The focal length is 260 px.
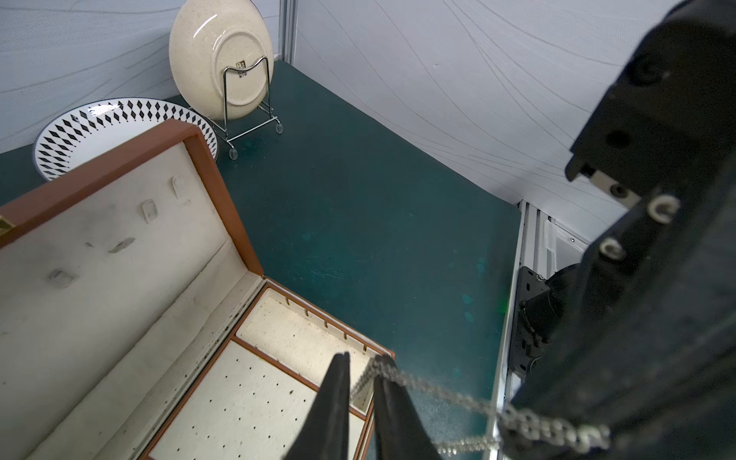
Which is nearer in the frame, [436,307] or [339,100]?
[436,307]

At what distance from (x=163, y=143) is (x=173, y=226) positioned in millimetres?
60

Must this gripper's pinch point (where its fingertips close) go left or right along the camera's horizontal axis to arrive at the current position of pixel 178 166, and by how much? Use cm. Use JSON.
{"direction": "left", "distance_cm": 13.0}

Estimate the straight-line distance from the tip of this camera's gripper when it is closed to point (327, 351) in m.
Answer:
0.21

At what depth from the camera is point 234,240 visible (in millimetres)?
254

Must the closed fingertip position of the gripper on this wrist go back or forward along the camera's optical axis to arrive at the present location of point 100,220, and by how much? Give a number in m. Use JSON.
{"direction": "forward", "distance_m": 0.054}

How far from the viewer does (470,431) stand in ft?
1.05

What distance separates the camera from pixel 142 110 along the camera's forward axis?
42.2 cm

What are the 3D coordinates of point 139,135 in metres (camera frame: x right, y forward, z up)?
(-0.141, 0.162, 0.051)

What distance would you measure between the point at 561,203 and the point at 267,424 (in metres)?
0.69

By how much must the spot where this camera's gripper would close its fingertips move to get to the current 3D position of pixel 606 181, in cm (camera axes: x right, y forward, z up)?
(9.1, 0.1, 6.5)

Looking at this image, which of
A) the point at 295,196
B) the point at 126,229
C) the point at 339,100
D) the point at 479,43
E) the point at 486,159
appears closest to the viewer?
the point at 126,229

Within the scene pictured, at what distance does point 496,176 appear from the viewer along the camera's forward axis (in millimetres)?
628

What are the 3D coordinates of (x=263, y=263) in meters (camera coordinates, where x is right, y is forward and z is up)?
(-0.141, 0.362, -0.054)

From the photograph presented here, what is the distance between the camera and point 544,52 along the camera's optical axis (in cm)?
46.1

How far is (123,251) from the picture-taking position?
0.17 meters

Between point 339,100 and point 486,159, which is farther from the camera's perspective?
point 339,100

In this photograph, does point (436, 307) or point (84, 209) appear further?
point (436, 307)

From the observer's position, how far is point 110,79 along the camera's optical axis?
42.4 cm

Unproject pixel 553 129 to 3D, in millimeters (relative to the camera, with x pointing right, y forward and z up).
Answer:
(384, 520, 175)

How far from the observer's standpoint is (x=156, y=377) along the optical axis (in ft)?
0.70

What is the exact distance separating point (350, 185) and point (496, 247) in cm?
31.5

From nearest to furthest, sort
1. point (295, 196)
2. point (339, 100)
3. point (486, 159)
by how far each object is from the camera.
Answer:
point (295, 196) < point (486, 159) < point (339, 100)

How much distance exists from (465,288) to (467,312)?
4.0 cm

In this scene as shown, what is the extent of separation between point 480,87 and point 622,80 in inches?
21.44

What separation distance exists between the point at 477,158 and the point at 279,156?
0.46m

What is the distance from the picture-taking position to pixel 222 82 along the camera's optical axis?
384mm
